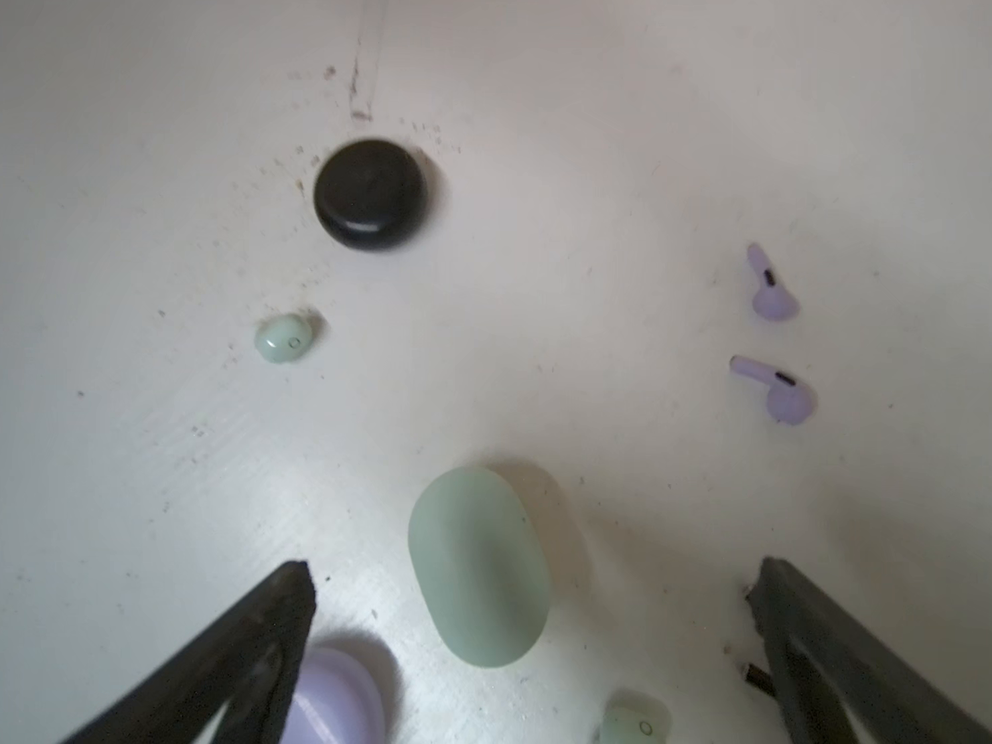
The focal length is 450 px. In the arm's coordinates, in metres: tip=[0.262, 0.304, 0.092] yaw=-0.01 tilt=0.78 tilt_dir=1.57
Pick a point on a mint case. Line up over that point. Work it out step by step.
Mint case: pixel (485, 608)
Spot straight below the gripper: (531, 541)
Error right in the picture ≈ -0.017 m
Error up in the picture ≈ -0.021 m
Picture right, in the arm's axes = (cos(yaw), sin(yaw)) = (cos(-0.01), sin(-0.01)) = (1.000, -0.010)
Picture up, in the arm's axes = (-sin(yaw), cos(yaw)) = (0.010, 1.000)
Move = error right × picture right + error up × picture up = -0.017 × (1.000, -0.010) + (-0.021) × (0.010, 1.000) = (-0.017, -0.021) m
New position = tip + move = (0.262, 0.304) + (-0.017, -0.021) = (0.245, 0.283) m
Length of the move = √((-0.017)² + (-0.021)²) = 0.027 m
Lined up already (within 0.02 m)? 0.027 ≥ 0.02, so no
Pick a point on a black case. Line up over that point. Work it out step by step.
Black case: pixel (371, 193)
Spot straight below the gripper: (531, 541)
Error right in the picture ≈ -0.067 m
Error up in the picture ≈ 0.130 m
Picture right, in the arm's axes = (cos(yaw), sin(yaw)) = (cos(-0.01), sin(-0.01)) = (1.000, -0.010)
Picture up, in the arm's axes = (-sin(yaw), cos(yaw)) = (0.010, 1.000)
Move = error right × picture right + error up × picture up = -0.067 × (1.000, -0.010) + 0.130 × (0.010, 1.000) = (-0.066, 0.131) m
New position = tip + move = (0.262, 0.304) + (-0.066, 0.131) = (0.196, 0.435) m
Length of the move = √((-0.066)² + 0.131²) = 0.147 m
Lined up already (within 0.02 m)? 0.147 ≥ 0.02, so no
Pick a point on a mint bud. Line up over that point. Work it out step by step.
Mint bud: pixel (284, 340)
Spot straight below the gripper: (531, 541)
Error right in the picture ≈ -0.101 m
Error up in the picture ≈ 0.072 m
Picture right, in the arm's axes = (cos(yaw), sin(yaw)) = (cos(-0.01), sin(-0.01)) = (1.000, -0.010)
Picture up, in the arm's axes = (-sin(yaw), cos(yaw)) = (0.010, 1.000)
Move = error right × picture right + error up × picture up = -0.101 × (1.000, -0.010) + 0.072 × (0.010, 1.000) = (-0.100, 0.073) m
New position = tip + move = (0.262, 0.304) + (-0.100, 0.073) = (0.162, 0.377) m
Length of the move = √((-0.100)² + 0.073²) = 0.124 m
Lined up already (within 0.02 m)? 0.124 ≥ 0.02, so no
